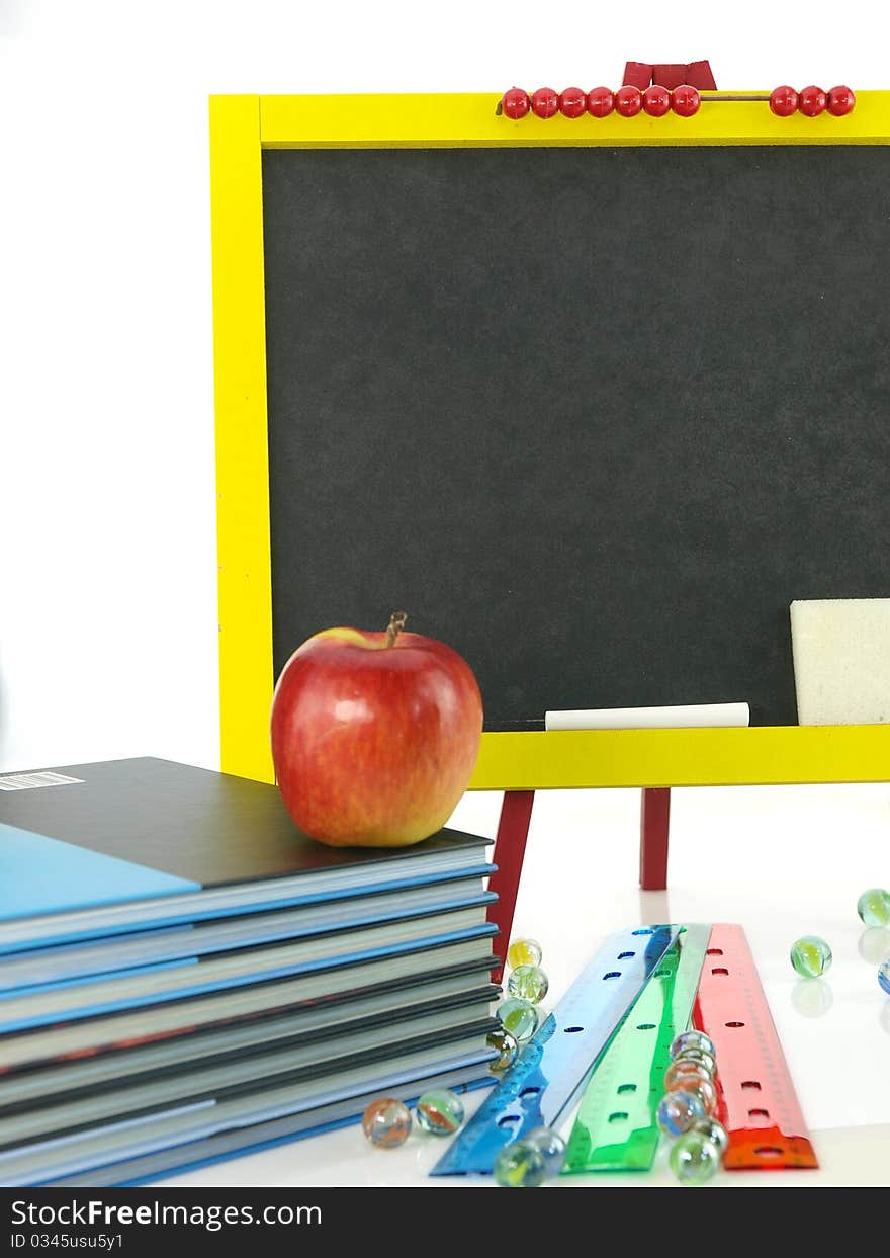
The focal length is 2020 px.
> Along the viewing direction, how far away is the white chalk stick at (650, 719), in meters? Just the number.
0.923
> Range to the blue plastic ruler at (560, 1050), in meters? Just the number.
0.762
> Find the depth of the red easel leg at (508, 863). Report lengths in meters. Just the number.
0.918
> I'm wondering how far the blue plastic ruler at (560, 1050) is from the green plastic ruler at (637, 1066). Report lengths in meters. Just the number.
0.035
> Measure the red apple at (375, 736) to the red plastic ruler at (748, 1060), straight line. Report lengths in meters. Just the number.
0.192
